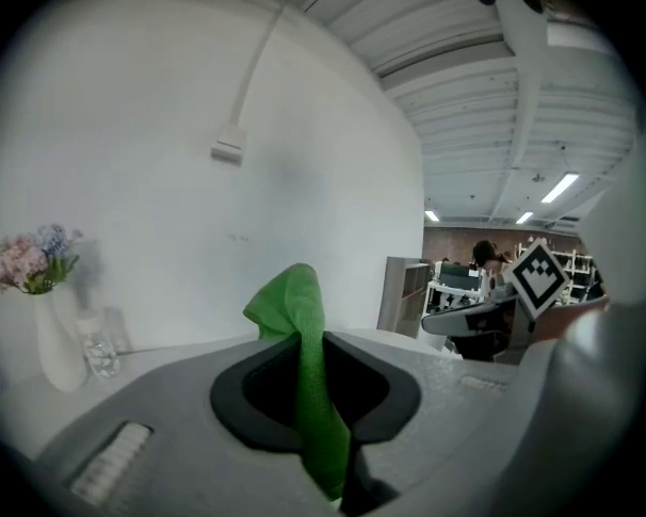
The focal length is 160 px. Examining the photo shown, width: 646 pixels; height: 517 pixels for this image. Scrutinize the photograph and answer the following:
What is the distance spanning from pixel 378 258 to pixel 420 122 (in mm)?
1853

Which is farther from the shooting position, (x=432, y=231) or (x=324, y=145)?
(x=432, y=231)

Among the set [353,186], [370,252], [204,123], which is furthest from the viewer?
[370,252]

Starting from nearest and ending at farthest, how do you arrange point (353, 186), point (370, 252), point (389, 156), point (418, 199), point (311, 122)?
1. point (311, 122)
2. point (353, 186)
3. point (370, 252)
4. point (389, 156)
5. point (418, 199)

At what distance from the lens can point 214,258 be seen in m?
0.386

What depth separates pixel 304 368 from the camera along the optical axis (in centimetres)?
9.1

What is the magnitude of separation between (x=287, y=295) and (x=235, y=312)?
1.392 feet

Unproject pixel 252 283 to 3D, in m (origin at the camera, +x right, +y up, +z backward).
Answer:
(-0.218, -0.077, -0.466)

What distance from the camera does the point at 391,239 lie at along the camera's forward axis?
43.72 inches

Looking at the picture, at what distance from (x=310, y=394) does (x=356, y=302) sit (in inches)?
32.33

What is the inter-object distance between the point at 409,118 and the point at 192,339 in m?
2.549

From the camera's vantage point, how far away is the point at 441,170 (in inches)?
90.17

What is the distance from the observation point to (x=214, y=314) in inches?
15.50

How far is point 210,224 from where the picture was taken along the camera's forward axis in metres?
0.368

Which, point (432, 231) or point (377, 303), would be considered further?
point (432, 231)

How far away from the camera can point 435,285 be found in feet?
10.342

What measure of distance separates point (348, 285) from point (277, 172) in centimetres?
59.3

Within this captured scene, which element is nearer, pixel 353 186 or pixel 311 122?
pixel 311 122

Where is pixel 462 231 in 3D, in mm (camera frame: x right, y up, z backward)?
(4698, 858, -4489)

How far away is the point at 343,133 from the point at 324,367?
0.907 metres

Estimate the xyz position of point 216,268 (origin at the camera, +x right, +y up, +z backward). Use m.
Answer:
(-0.291, -0.028, -0.392)

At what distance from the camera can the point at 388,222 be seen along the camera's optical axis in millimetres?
1053

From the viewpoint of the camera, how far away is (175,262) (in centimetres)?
31.5
